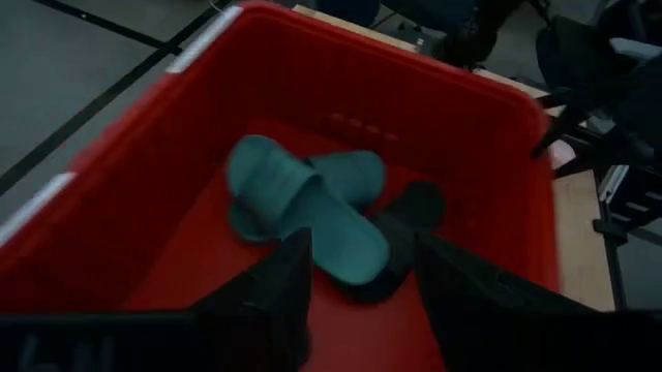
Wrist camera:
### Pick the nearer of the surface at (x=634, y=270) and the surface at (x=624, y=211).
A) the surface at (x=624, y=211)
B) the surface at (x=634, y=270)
A)

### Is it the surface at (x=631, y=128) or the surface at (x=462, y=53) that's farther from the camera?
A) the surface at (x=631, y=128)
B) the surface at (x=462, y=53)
B)

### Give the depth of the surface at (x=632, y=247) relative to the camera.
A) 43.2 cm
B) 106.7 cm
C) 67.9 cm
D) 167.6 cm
D)

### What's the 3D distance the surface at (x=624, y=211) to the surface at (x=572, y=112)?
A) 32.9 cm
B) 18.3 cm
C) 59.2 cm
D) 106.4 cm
C)

